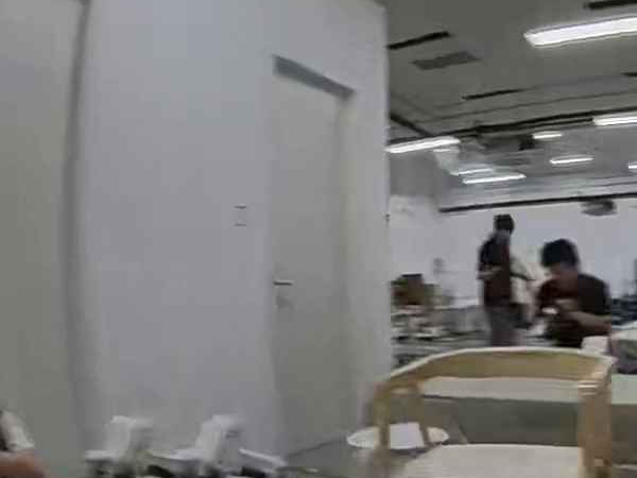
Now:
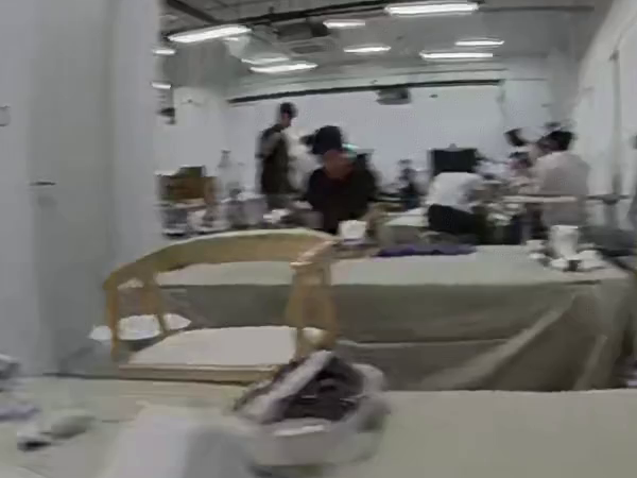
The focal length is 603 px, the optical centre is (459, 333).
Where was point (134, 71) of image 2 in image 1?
[364, 179]
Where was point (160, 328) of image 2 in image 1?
[423, 440]
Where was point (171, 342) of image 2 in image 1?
[437, 456]
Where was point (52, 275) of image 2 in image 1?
[282, 373]
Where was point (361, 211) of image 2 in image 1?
[593, 326]
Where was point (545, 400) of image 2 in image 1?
out of view
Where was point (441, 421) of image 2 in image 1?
out of view
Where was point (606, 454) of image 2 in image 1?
out of view
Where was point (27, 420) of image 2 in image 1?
out of view
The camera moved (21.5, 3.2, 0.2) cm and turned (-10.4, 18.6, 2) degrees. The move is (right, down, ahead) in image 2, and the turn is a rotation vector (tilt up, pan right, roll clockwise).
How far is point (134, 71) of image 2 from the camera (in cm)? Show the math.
Match in image 1: (364, 179)
Lens distortion: too large to triangulate
Estimated depth ≈ 330.4 cm
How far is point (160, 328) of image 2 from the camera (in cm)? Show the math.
Match in image 1: (423, 440)
Lens distortion: too large to triangulate
Estimated depth ≈ 161.9 cm
